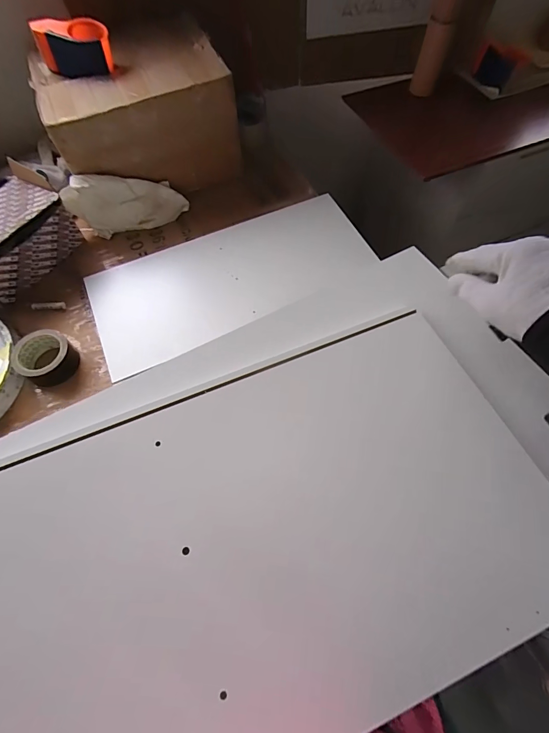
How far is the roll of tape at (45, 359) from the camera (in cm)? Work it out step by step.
Edges: (12, 358), (80, 358)
Real size ≈ 13.0 cm
Size in pixels = 80 - 12 = 68 px
Focal length ≈ 350 px
Depth = focal length · real size / size in pixels = 350 · 13.0 / 68 = 66.9 cm
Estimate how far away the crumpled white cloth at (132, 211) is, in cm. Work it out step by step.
Edges: (60, 199), (189, 208)
Real size ≈ 30.3 cm
Size in pixels = √((189 - 60)² + (208 - 199)²) = 129 px
Depth = focal length · real size / size in pixels = 350 · 30.3 / 129 = 82.2 cm
